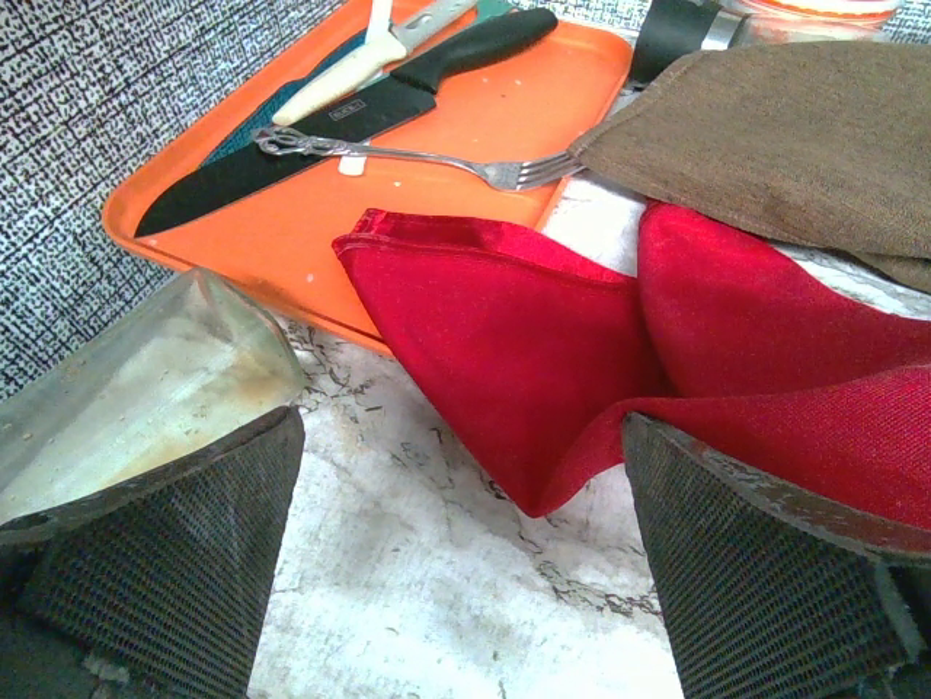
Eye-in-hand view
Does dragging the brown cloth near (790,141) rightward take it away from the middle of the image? Yes.
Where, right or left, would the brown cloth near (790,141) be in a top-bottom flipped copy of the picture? Right.
